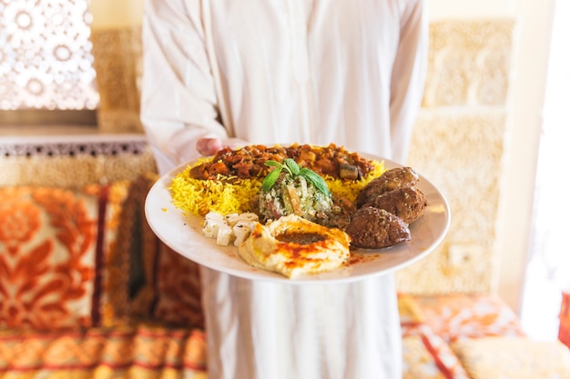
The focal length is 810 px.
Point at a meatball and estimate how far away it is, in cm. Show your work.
Position in the image: (376, 229)
Endpoints: (346, 227), (409, 231)
Apparent span = √((409 - 346)² + (231 - 227)²) = 63 px
Actual span ≈ 6.1 cm
Depth = focal length × actual span / apparent span = 810 × 6.1 / 63 = 78.4 cm
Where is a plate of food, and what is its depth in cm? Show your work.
Position in the image: (298, 214)
Endpoints: (145, 209), (448, 217)
Apparent span = √((448 - 145)² + (217 - 209)²) = 303 px
Actual span ≈ 31.0 cm
Depth = focal length × actual span / apparent span = 810 × 31.0 / 303 = 82.9 cm
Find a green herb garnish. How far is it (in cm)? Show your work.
Position in the image: (293, 174)
Endpoints: (265, 164), (325, 182)
Apparent span = √((325 - 265)² + (182 - 164)²) = 63 px
Actual span ≈ 6.4 cm
Depth = focal length × actual span / apparent span = 810 × 6.4 / 63 = 82.3 cm
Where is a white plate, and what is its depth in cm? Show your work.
Position in the image: (232, 264)
Endpoints: (156, 234), (440, 242)
Apparent span = √((440 - 156)² + (242 - 234)²) = 284 px
Actual span ≈ 27.5 cm
Depth = focal length × actual span / apparent span = 810 × 27.5 / 284 = 78.4 cm
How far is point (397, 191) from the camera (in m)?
0.82
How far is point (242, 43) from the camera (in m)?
1.07
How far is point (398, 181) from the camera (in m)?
0.85
